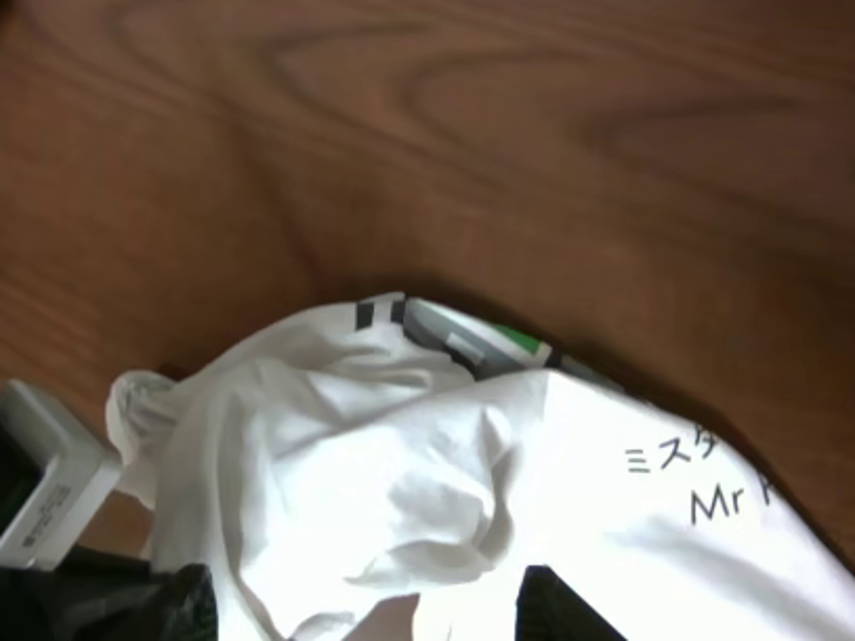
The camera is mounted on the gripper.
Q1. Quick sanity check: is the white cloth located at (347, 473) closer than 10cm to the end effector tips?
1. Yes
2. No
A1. 2. No

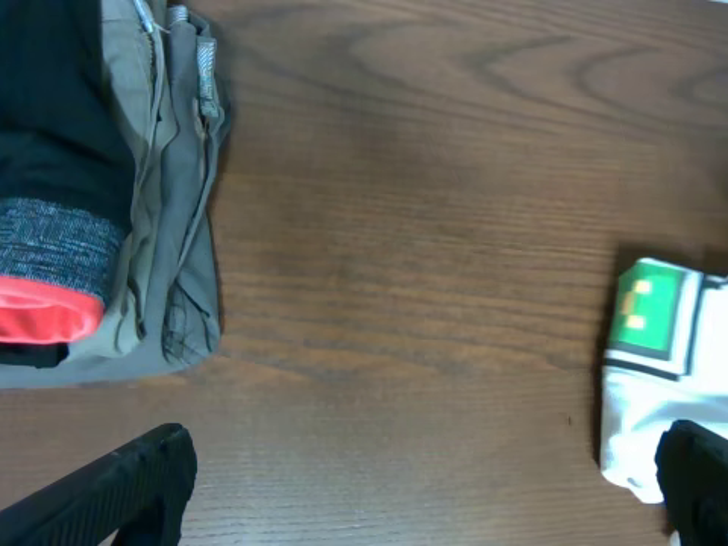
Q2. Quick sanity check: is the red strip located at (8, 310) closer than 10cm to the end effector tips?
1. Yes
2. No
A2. 2. No

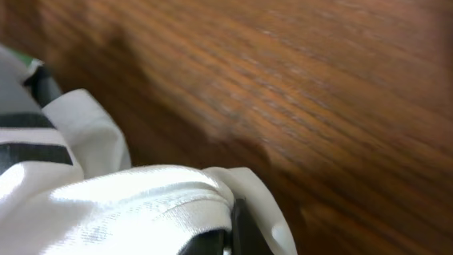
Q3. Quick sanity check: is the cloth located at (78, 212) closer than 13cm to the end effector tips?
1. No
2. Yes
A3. 2. Yes

